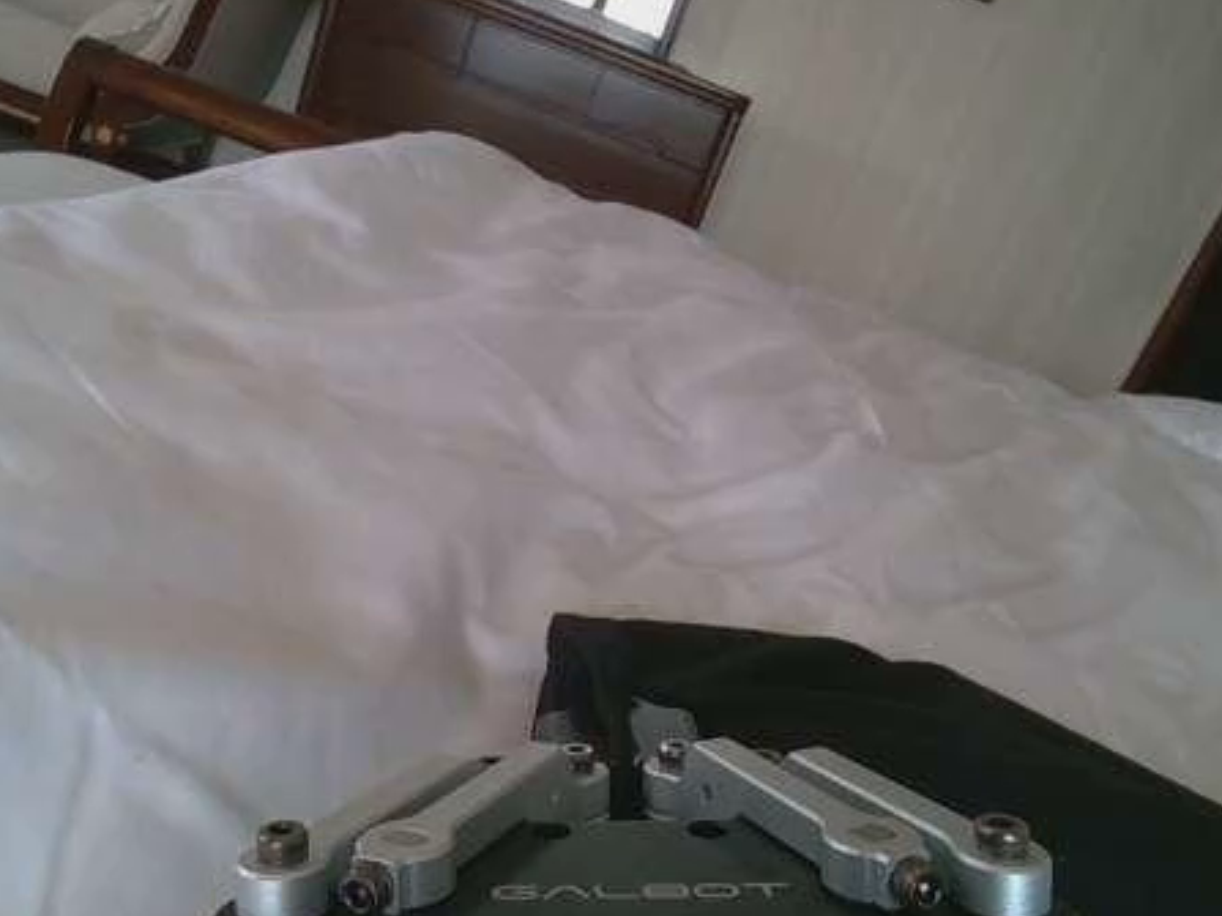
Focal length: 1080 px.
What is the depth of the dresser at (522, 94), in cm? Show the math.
Physical size ≈ 114.9 cm
Opposite edges: (320, 30), (726, 159)
Size in pixels = √((726 - 320)² + (159 - 30)²) = 426 px
Distance = focal length · physical size / size in pixels = 1080 · 114.9 / 426 = 291.3 cm
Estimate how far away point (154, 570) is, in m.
0.24
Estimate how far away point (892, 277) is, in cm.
349.1
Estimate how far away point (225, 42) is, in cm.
272.7
